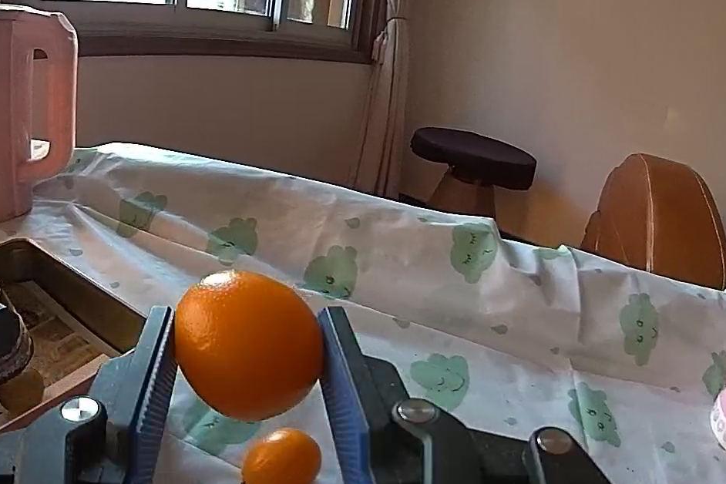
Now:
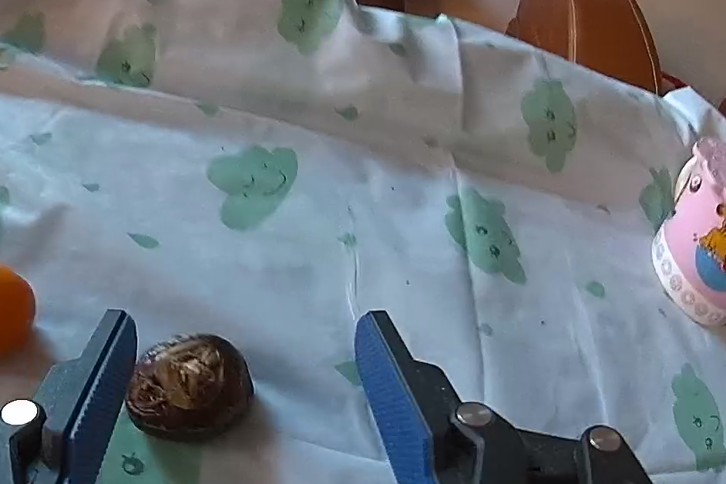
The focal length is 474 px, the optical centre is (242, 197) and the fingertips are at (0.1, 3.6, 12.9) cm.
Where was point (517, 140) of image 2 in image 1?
[616, 344]
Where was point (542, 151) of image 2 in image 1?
[633, 351]
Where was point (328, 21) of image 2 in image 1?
[487, 257]
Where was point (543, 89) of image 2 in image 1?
[636, 303]
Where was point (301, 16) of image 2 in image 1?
[467, 251]
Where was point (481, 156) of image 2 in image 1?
[590, 358]
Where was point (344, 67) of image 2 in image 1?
[498, 294]
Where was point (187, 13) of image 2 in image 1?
[381, 241]
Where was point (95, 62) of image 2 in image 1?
[304, 272]
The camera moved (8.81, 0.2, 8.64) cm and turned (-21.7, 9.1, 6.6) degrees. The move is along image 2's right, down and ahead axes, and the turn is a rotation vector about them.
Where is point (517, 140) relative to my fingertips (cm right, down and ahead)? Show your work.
Same point in image 1: (616, 344)
Lens distortion: too large to triangulate
Depth by eye: about 25.9 cm
Right of the camera: about 17.2 cm
Down from the camera: about -3.6 cm
From the fingertips = (right, down, depth) - fingertips = (17.2, -3.6, 25.9) - (0.1, 3.6, 12.9) = (17.1, -7.2, 13.0) cm
Would the fingertips close on that exact spot? no
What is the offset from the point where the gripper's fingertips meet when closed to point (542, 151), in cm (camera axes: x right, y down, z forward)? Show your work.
Same point in image 1: (633, 351)
Lens distortion: too large to triangulate
Depth by eye: about 25.6 cm
Right of the camera: about 19.0 cm
Down from the camera: about -2.9 cm
From the fingertips = (right, down, depth) - fingertips = (19.0, -2.9, 25.6) - (0.1, 3.6, 12.9) = (18.9, -6.5, 12.7) cm
Would the fingertips close on that exact spot? no
